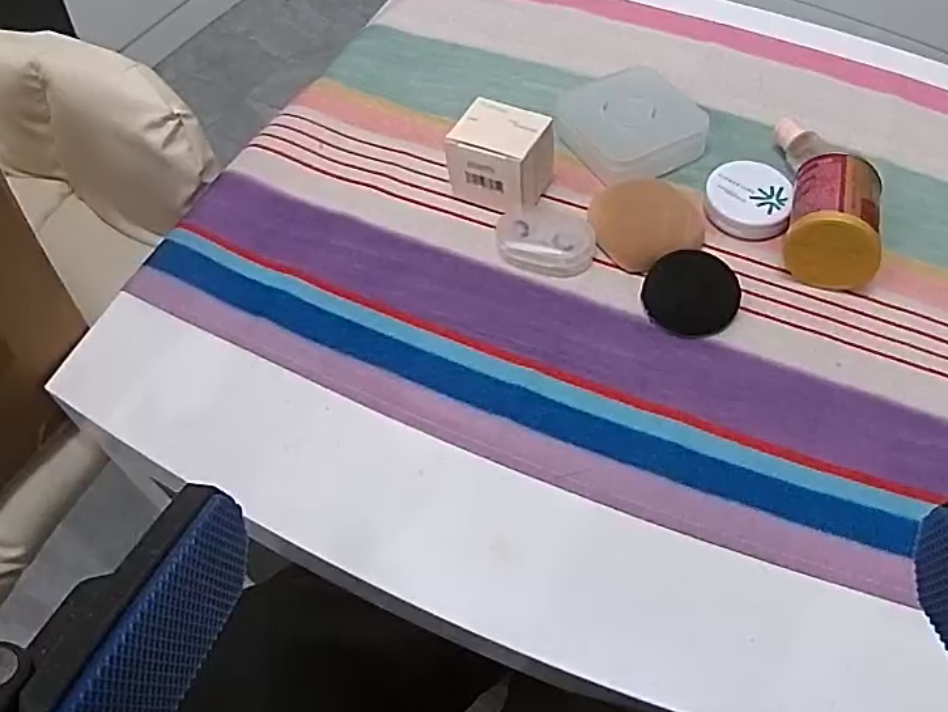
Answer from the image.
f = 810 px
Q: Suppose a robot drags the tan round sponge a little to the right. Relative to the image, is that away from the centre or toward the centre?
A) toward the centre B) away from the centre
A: B)
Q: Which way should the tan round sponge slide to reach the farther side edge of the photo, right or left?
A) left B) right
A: A)
